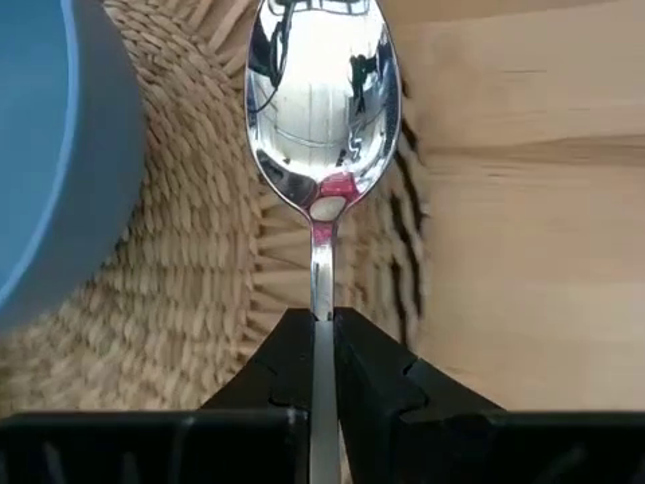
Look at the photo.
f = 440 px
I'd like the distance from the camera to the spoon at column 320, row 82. Roughly 0.119 m from the viewpoint.
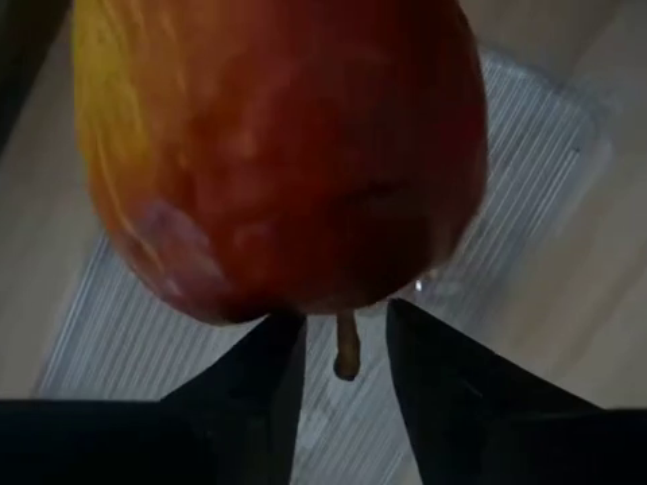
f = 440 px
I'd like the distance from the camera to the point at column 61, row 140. Roughly 0.116 m from the viewpoint.
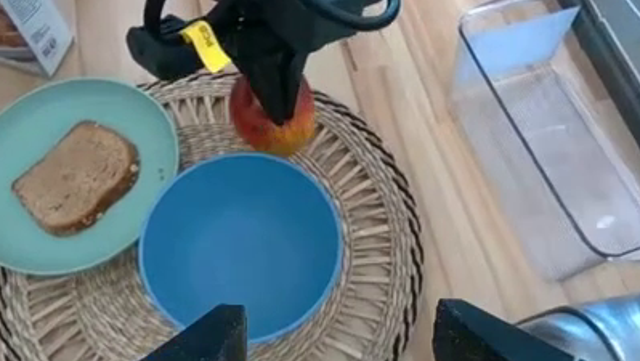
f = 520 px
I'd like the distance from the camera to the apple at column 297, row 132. Roughly 0.438 m from the viewpoint.
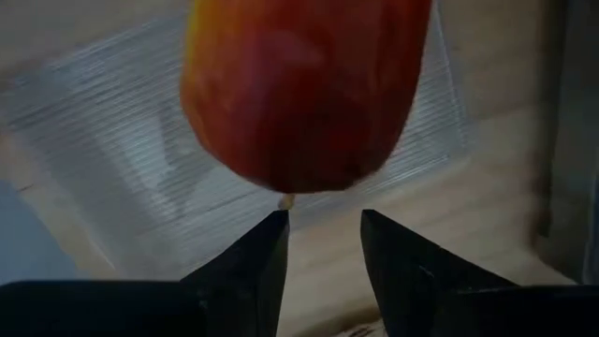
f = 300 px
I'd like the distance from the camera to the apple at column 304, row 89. Roughly 0.074 m from the viewpoint.
